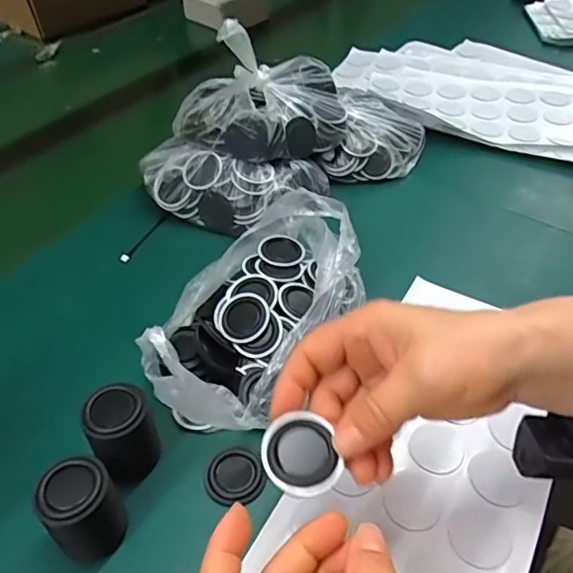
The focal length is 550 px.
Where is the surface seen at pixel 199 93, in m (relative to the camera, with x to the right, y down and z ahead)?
(-0.082, -0.182, 0.519)

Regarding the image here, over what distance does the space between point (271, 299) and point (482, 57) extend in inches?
21.62

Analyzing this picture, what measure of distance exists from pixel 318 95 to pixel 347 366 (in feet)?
1.126

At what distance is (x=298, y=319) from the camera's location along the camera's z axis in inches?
16.27

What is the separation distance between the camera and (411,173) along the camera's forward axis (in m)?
0.580

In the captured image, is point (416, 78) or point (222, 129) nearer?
point (222, 129)

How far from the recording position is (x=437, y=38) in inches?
47.51

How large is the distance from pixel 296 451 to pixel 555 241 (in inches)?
14.78

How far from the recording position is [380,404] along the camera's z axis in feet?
0.844

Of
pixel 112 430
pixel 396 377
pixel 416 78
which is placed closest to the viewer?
pixel 396 377

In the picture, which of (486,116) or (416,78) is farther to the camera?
(416,78)

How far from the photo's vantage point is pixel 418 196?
1.891 ft

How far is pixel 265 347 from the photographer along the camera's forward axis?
0.403m

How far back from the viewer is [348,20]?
131.8 centimetres

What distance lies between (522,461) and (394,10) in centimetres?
113.0

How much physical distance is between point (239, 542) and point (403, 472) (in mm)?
144

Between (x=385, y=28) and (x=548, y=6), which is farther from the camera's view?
(x=385, y=28)

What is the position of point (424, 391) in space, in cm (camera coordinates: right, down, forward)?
(6.3, 4.8, 25.0)

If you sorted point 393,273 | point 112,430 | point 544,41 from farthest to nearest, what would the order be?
1. point 544,41
2. point 393,273
3. point 112,430

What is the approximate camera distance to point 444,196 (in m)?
0.571

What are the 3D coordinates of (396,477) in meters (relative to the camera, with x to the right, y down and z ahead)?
(0.070, 0.121, 0.350)

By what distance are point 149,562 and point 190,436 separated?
0.259 feet

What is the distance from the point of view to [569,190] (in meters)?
0.555
